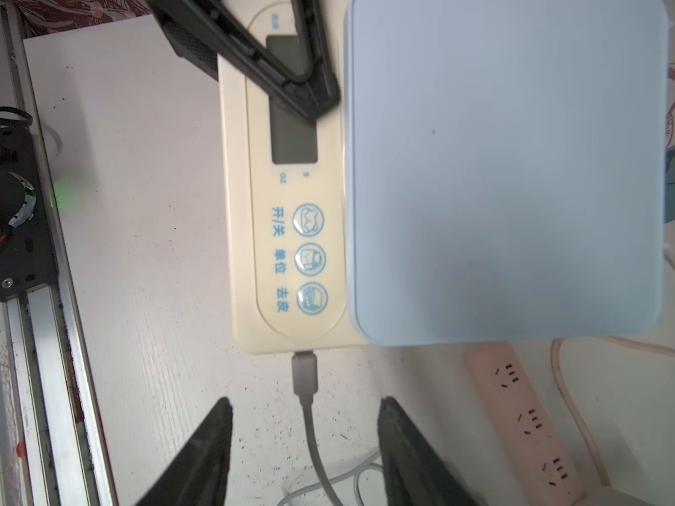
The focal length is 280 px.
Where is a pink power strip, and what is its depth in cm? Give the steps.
Position in the image: (552, 482)
Endpoints: (500, 437), (547, 414)
Size in the image = sqrt((547 - 500)^2 + (437 - 414)^2) = 52 px
Actual size ≈ 5.0 cm
Depth = focal length * actual size / size in the image = 280 * 5.0 / 52 = 26.9 cm
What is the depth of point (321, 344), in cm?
11.4
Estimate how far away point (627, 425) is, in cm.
31.8
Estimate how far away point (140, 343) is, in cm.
29.6
